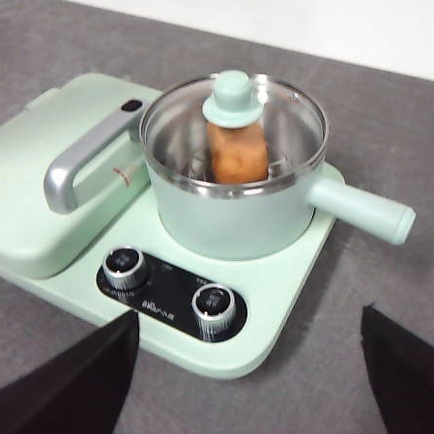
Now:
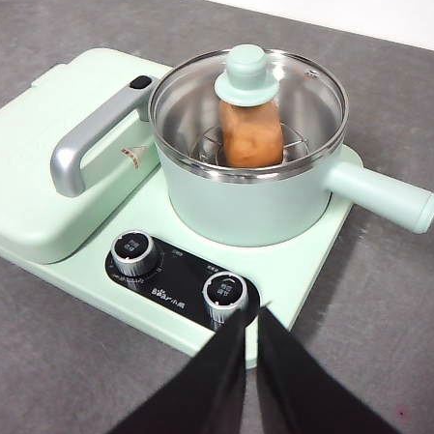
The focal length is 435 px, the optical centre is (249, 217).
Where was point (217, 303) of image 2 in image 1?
[206, 313]
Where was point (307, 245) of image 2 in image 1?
[292, 258]
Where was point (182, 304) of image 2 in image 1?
[171, 316]
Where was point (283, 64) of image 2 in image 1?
[267, 88]
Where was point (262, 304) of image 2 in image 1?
[249, 315]
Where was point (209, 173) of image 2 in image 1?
[197, 189]
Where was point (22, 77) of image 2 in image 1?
[15, 101]
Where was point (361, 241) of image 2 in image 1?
[344, 254]
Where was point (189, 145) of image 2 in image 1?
[179, 164]
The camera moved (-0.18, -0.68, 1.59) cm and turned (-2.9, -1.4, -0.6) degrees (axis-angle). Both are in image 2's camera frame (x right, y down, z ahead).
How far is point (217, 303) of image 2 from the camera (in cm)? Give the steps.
Same point in image 1: (206, 313)
Lens distortion: small
Corrected for the turn = (206, 313) rotated by (2.9, 1.4, 0.6) degrees = (216, 290)
Shift in y = 290 - 303 = -13 px
Pixels from centre = 290 - 217 = 73 px
Depth = (focal length * move down - pixels from centre * move ahead) / shift = (435 * (-0.68) - 73 * 1.59) / (-13) = (-295.8 - 116.07) / (-13) = -411.87 / (-13) = 31.7 cm
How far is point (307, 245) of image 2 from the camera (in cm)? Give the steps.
Same point in image 1: (292, 258)
Lens distortion: small
Corrected for the turn = (292, 258) rotated by (2.9, 1.4, 0.6) degrees = (302, 236)
Shift in y = 236 - 245 = -9 px, too small to triangulate
Estimated depth ~ 36.6 cm
